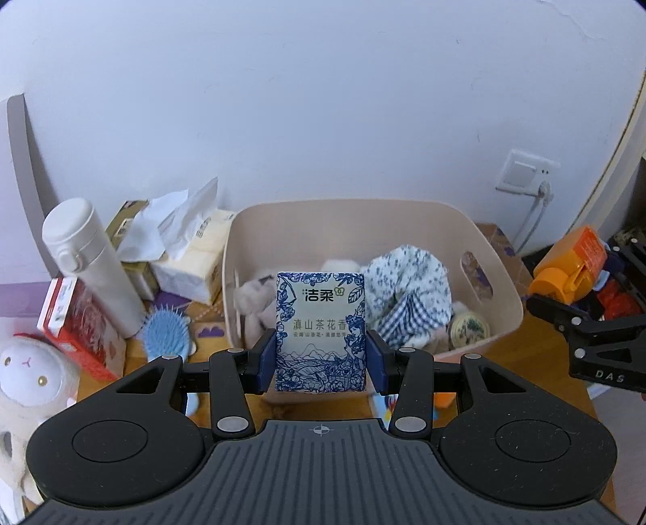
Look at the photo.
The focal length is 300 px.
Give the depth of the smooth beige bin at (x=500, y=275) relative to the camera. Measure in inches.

That's 12.2 inches.

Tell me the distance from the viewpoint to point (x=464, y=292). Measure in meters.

Estimated at 0.373 meters.

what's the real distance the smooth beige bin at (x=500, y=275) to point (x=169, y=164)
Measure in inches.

My estimate is 18.0 inches.

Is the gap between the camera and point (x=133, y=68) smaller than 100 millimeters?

nope

